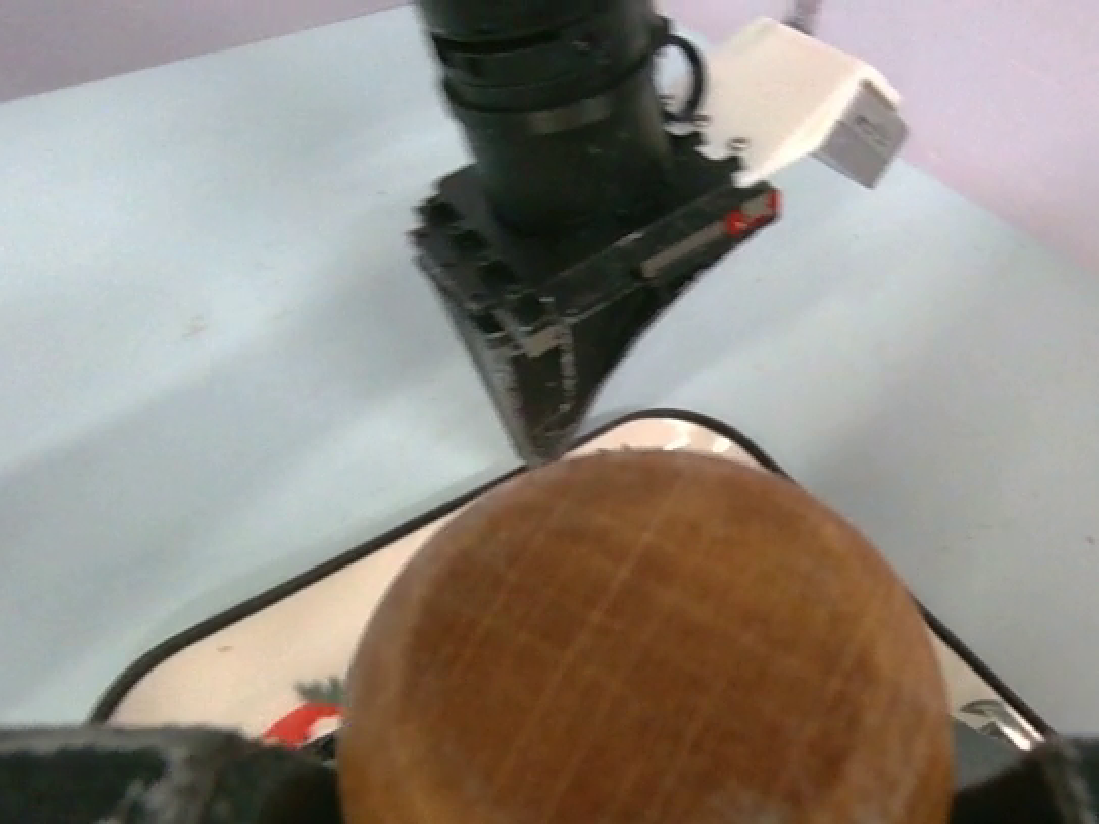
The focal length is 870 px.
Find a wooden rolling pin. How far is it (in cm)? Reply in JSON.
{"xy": [643, 742], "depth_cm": 6.0}
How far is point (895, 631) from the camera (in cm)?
7.0
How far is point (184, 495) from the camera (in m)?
0.304
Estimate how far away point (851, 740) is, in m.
0.061
